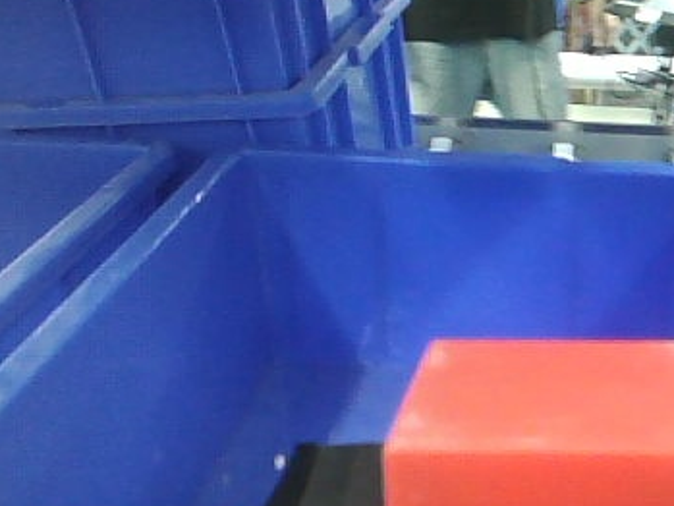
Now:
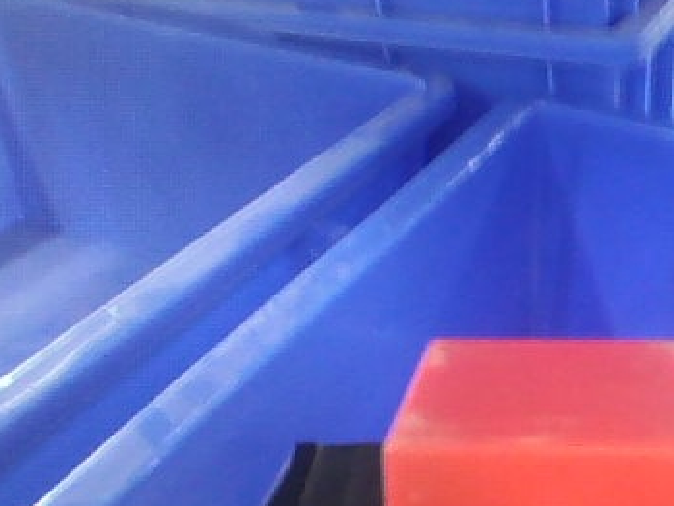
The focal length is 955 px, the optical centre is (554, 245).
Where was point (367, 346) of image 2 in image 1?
[141, 334]
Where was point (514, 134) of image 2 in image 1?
[226, 175]
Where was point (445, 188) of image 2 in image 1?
[180, 217]
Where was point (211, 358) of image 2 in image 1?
[29, 342]
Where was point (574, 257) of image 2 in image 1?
[295, 266]
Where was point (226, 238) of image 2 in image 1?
[14, 274]
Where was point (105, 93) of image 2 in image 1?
out of view
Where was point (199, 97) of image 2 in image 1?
out of view
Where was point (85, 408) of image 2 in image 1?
out of view
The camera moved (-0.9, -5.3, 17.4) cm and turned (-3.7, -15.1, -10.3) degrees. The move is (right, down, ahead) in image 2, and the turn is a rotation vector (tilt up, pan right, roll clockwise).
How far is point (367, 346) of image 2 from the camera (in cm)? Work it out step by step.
Same point in image 1: (141, 334)
Lens distortion: small
Without the rotation = (141, 334) rotated by (3.7, 15.1, 10.3) degrees = (411, 220)
Disparity in y = 220 - 346 = -126 px
Pixels from centre = 220 - 245 = -25 px
Depth = (focal length × move down - pixels from centre × move ahead) / disparity = (955 × (-5.3) - (-25) × 17.4) / (-126) = (-5061.5 - (-435)) / (-126) = -4626.5 / (-126) = 36.7 cm
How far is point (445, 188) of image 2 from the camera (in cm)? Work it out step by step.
Same point in image 1: (180, 217)
Lens distortion: small
Without the rotation = (180, 217) rotated by (3.7, 15.1, 10.3) degrees = (462, 118)
Disparity in y = 118 - 188 = -70 px
Pixels from centre = 118 - 245 = -127 px
Depth = (focal length × move down - pixels from centre × move ahead) / disparity = (955 × (-5.3) - (-127) × 17.4) / (-70) = (-5061.5 - (-2209.8)) / (-70) = -2851.7 / (-70) = 40.7 cm
